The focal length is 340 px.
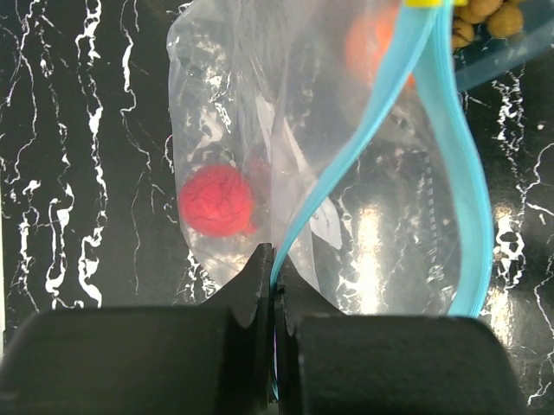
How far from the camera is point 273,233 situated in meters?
0.346

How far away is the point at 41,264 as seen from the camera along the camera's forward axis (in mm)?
368

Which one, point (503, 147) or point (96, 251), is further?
point (96, 251)

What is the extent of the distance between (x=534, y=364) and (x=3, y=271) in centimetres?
56.9

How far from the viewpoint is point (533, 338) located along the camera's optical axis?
1.087 ft

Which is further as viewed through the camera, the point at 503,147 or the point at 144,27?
the point at 144,27

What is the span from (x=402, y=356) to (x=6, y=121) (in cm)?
46.7

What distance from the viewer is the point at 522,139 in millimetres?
324

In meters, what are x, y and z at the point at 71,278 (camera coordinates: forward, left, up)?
(0.367, 0.227, -0.075)

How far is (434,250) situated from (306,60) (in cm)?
22.7

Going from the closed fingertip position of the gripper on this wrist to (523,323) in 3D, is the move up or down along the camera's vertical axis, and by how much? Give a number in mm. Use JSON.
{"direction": "down", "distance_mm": 93}

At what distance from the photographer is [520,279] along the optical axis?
330mm

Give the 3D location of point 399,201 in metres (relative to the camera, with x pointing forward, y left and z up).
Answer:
(0.338, -0.122, 0.010)

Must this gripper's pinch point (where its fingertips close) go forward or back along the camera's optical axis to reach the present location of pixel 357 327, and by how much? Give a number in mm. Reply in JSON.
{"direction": "back", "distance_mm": 116}

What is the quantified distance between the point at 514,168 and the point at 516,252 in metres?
0.082

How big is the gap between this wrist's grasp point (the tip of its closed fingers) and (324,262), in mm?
206

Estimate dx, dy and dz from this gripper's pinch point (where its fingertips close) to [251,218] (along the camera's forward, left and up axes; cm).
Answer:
(19.5, 2.5, 1.2)

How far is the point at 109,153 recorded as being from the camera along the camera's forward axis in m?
0.357

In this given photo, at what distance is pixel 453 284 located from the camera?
339mm

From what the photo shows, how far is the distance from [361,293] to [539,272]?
174 mm

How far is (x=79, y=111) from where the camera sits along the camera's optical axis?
1.172 feet

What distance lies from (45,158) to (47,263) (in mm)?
115

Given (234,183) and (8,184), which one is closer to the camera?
(234,183)

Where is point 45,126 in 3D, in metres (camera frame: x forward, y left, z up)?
(0.361, 0.252, 0.091)

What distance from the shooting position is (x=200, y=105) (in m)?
0.344
